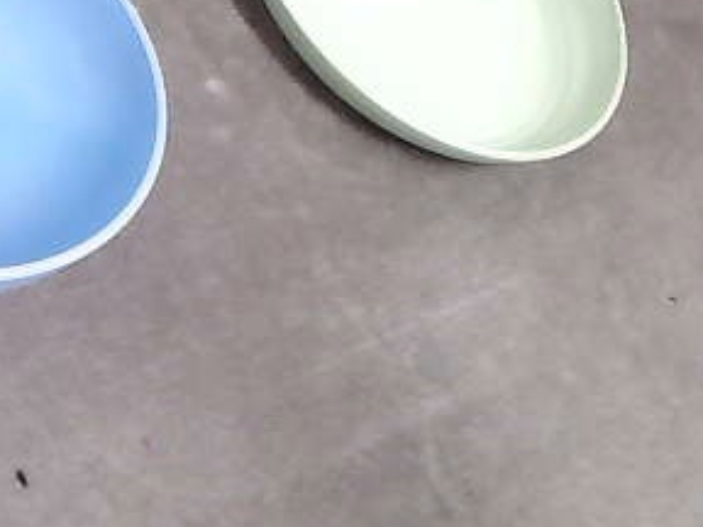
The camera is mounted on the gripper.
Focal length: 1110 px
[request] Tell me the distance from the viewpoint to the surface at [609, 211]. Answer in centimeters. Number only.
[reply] 52.3
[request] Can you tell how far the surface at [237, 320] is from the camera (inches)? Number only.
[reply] 15.2
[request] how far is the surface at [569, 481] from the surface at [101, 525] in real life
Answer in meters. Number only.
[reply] 0.195
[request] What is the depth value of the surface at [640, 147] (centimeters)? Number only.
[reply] 55.7
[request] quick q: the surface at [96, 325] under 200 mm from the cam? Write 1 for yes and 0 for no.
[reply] 0
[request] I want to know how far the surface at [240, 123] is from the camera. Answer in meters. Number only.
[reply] 0.425
